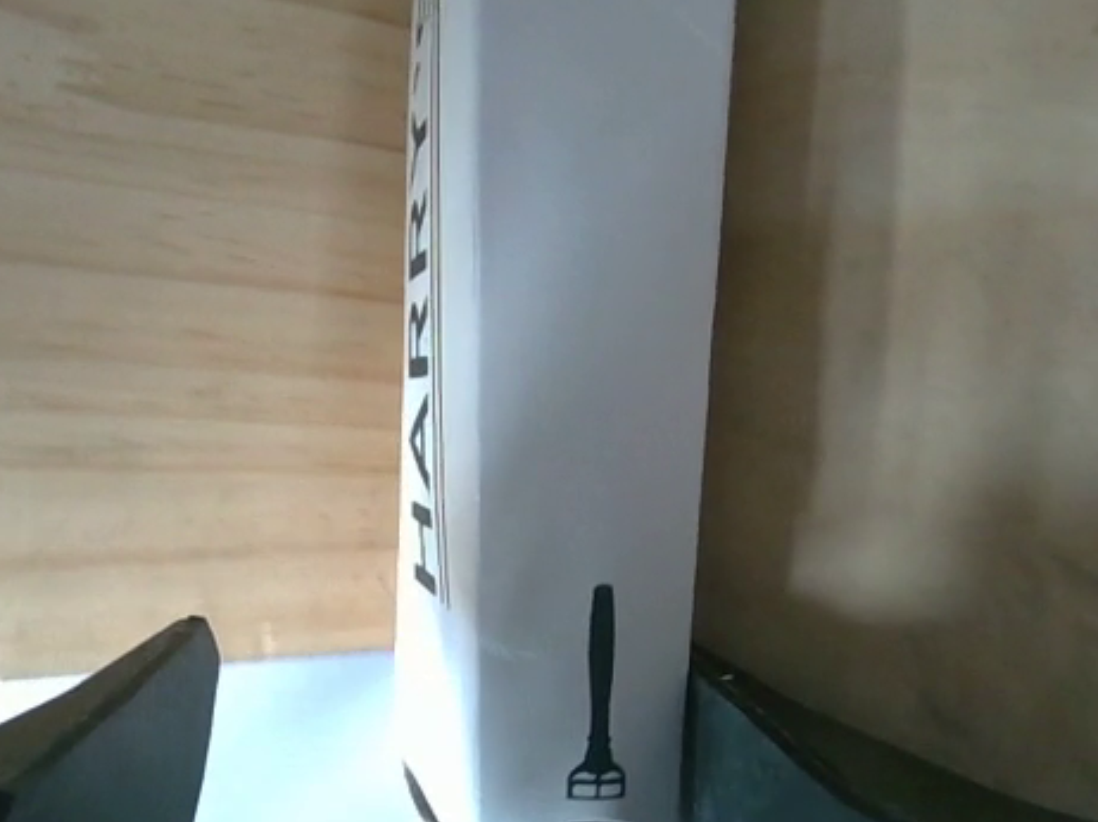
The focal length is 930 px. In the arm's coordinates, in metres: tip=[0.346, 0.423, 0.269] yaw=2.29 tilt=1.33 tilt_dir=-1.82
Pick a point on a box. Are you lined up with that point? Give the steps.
Box: at (569, 77)
Spot straight below the gripper: (421, 649)
Offset right in the picture ≈ 0.048 m
Offset up in the picture ≈ 0.070 m
Picture right, in the arm's axes = (cos(yaw), sin(yaw)) = (cos(2.29), sin(2.29)) = (-0.659, 0.752)
Picture up, in the arm's axes = (-sin(yaw), cos(yaw)) = (-0.752, -0.659)
Move = offset right * picture right + offset up * picture up = 0.048 * (-0.659, 0.752) + 0.070 * (-0.752, -0.659) = (-0.084, -0.010) m
Target = tip + move = (0.346, 0.423) + (-0.084, -0.010) = (0.262, 0.413) m
Distance to move = sqrt((-0.084)^2 + (-0.010)^2) = 0.085 m
Lined up (within 0.02 m)? 0.085 >= 0.02, so no
